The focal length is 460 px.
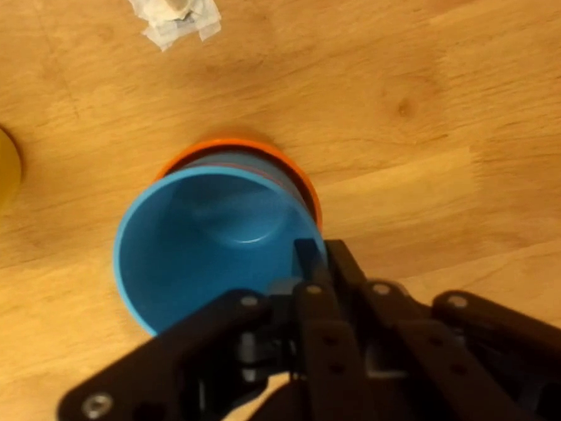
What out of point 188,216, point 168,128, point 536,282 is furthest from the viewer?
point 536,282

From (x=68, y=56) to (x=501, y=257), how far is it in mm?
291

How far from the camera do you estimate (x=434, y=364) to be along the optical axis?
0.094 metres

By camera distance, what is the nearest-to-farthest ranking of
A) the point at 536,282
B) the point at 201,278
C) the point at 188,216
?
1. the point at 201,278
2. the point at 188,216
3. the point at 536,282

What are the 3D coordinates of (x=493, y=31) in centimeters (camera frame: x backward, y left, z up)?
(-26.6, -11.5, 9.8)

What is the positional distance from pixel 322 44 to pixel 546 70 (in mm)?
127

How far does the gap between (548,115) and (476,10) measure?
0.248 feet

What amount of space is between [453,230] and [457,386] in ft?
0.759

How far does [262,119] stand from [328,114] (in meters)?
0.038

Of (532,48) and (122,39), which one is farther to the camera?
(532,48)

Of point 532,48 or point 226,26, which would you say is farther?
point 532,48

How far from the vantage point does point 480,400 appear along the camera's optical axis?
81 millimetres

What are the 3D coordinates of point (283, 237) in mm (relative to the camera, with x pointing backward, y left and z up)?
(-241, -1, -14)

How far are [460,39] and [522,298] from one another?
0.176 metres

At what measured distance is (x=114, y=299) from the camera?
0.296 meters

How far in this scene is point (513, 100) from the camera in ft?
0.918

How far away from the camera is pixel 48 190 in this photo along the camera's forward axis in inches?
10.51

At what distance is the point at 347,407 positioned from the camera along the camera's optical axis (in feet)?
0.253

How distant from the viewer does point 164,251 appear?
20.7 centimetres

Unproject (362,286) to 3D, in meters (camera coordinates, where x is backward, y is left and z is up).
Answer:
(-0.136, -0.023, -0.022)

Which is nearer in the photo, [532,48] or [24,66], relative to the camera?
[24,66]

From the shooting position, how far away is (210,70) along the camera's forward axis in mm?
255

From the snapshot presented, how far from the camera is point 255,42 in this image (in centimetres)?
25.3
